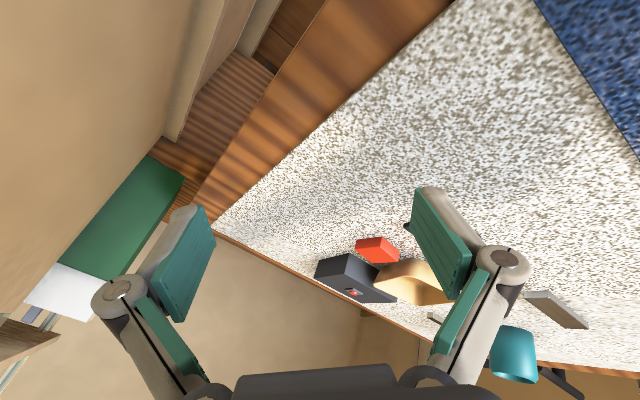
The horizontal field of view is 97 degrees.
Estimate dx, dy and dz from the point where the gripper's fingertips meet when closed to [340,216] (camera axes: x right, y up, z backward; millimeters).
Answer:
(40, -21, -352)

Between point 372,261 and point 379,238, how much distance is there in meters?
0.07

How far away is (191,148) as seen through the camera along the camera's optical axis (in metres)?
0.85

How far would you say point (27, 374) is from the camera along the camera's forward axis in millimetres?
2112

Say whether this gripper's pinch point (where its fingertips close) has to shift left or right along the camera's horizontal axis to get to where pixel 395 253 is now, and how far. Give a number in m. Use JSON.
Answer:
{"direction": "right", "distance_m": 0.143}

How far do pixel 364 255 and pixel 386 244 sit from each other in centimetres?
5.6

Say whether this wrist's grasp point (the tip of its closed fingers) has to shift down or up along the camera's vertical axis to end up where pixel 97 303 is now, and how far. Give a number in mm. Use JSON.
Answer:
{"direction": "down", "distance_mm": 23}

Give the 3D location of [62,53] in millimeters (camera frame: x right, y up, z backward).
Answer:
(-230, 131, -252)

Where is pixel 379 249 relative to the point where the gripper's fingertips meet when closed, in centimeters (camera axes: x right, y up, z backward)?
(10.9, -8.0, -36.3)

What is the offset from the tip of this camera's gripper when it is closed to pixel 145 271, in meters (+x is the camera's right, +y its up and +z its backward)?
(-0.055, -0.016, 0.041)

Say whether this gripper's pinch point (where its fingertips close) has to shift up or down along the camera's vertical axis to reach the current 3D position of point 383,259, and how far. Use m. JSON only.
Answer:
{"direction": "down", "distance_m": 0.104}

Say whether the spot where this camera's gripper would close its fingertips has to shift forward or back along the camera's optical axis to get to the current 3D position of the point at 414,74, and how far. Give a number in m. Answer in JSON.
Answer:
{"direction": "forward", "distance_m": 0.111}

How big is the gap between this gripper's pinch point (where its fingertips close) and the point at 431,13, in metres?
0.19

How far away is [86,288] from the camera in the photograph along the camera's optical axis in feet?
2.10

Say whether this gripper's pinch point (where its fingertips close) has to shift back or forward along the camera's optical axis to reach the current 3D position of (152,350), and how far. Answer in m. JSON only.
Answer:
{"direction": "back", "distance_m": 0.063}

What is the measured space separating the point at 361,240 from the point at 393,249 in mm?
60

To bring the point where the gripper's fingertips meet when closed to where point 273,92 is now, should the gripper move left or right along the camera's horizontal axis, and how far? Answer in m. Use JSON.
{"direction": "left", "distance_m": 0.048}

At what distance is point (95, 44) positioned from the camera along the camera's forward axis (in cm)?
28.8

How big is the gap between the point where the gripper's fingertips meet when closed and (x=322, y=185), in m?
0.29

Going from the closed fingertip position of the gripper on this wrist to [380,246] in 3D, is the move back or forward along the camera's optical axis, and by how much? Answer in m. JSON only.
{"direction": "forward", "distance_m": 0.355}
